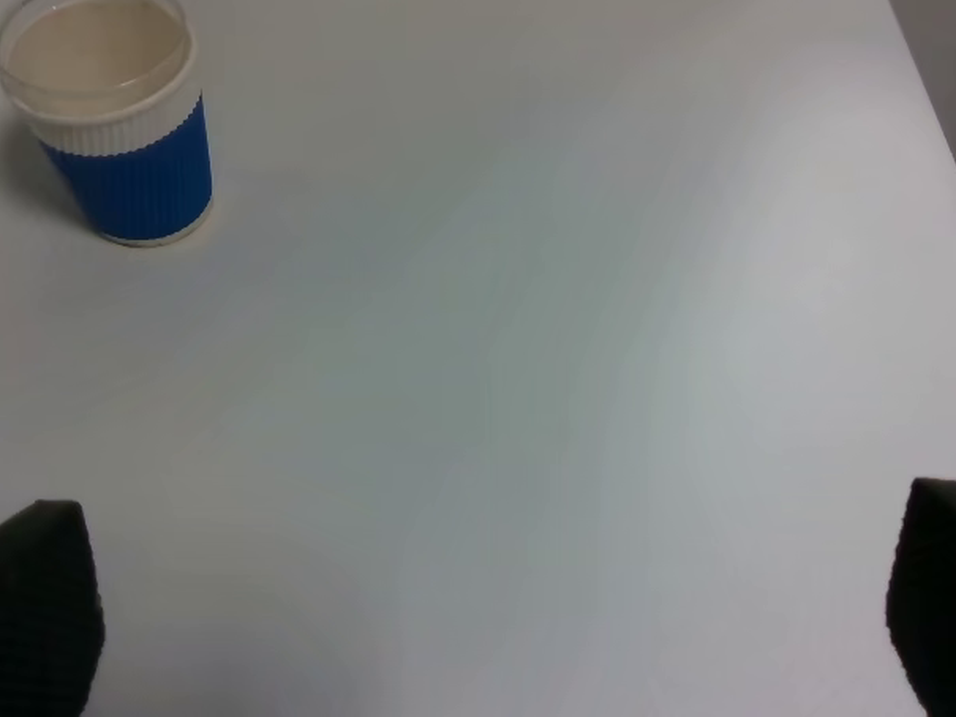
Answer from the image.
pre-approach gripper alignment for the ridged blue-banded cup seen at (95, 49):
Left by 154 mm, up by 36 mm.
the ridged blue-banded cup seen at (95, 49) approach depth from fingertips:
301 mm.
